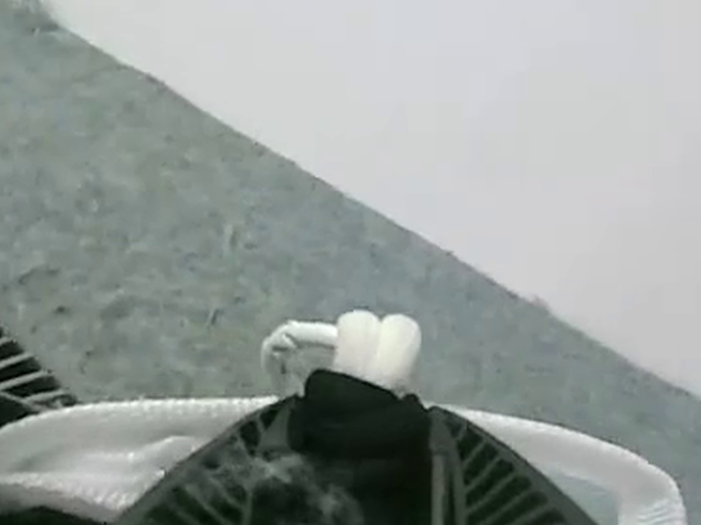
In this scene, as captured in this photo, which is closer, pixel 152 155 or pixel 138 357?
pixel 138 357

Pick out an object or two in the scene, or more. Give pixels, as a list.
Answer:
- white bead [367, 346]

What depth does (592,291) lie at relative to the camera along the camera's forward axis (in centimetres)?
52.3

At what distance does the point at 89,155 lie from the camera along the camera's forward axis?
0.56 meters

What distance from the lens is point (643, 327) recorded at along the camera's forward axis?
50.7 centimetres

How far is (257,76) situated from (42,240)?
19.1 centimetres

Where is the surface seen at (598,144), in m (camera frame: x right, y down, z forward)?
(0.145, -0.069, 0.489)

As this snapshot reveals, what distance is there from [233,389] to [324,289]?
10.7 cm

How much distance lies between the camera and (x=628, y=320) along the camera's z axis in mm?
511

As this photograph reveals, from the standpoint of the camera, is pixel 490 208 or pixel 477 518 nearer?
pixel 477 518

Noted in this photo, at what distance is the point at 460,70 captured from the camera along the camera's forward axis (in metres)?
0.52

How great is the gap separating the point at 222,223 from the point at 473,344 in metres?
0.18

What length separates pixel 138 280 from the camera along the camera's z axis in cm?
48.7

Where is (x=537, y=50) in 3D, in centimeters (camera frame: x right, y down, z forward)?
(10.9, -12.4, 48.9)

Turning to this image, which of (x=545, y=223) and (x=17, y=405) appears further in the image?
(x=545, y=223)

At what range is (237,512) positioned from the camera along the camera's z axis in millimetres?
106

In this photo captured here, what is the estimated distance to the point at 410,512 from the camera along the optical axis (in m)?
0.12

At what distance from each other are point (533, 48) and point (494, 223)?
0.12m
